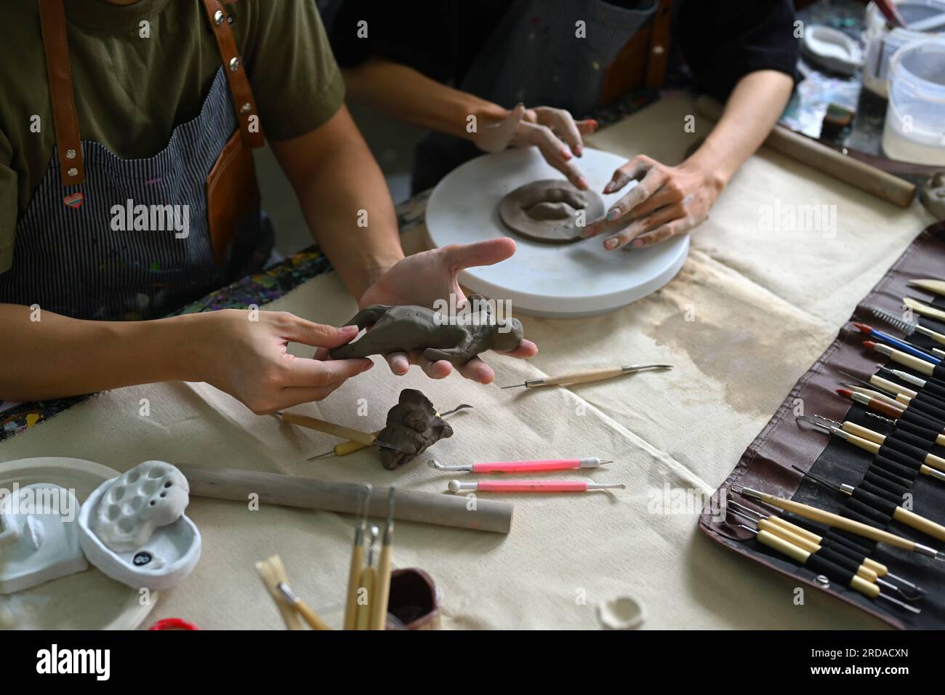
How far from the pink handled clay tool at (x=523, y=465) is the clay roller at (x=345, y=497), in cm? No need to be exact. 17 cm.
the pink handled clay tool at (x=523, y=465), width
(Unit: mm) 9 mm.
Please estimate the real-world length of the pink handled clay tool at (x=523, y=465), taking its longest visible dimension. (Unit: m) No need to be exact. 0.17 m.
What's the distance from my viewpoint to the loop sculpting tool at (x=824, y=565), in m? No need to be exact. 1.08 m.
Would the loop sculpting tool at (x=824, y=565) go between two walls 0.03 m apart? Yes.
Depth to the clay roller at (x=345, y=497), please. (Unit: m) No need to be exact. 1.11 m.
